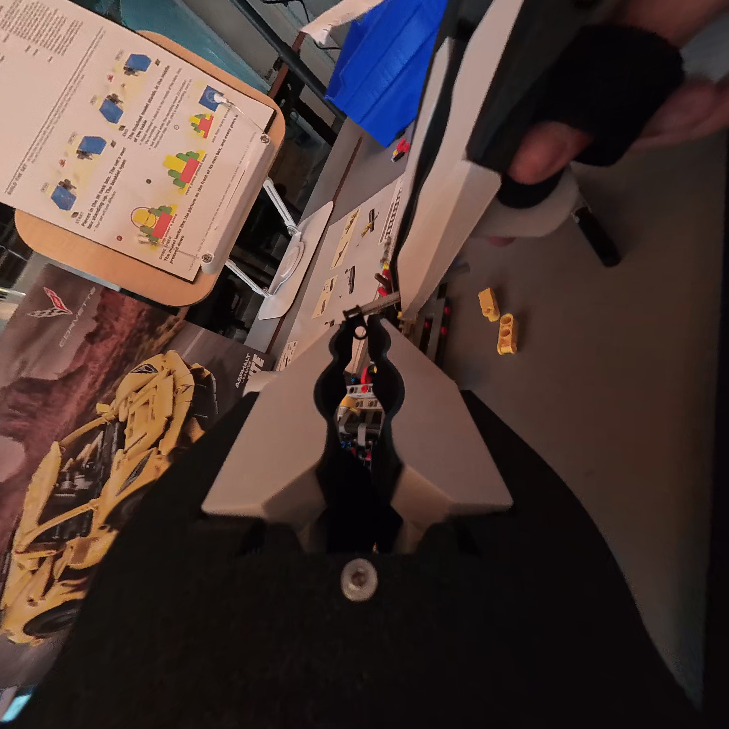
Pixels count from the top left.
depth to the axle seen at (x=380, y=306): 139 millimeters
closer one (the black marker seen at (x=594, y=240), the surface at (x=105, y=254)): the black marker seen at (x=594, y=240)
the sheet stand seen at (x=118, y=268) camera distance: 402 millimeters
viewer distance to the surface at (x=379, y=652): 42 millimeters
